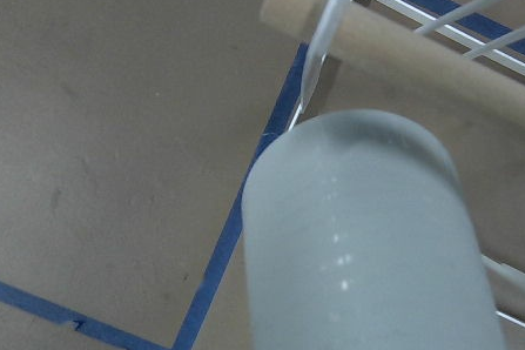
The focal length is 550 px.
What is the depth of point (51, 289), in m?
0.296
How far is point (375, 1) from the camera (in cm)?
29.8
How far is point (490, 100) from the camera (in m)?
0.128
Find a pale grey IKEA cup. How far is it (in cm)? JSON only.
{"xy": [372, 297], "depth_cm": 11.9}
